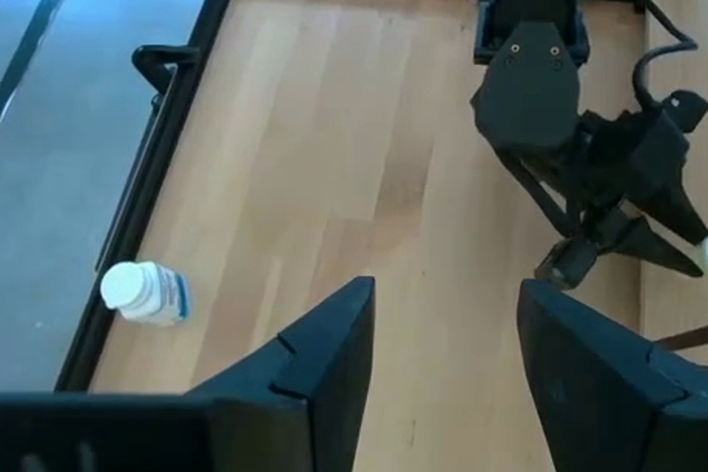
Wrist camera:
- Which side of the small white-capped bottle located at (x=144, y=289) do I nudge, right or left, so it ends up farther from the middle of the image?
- Right
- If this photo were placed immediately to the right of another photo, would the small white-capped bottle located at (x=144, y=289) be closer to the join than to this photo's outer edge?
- Yes
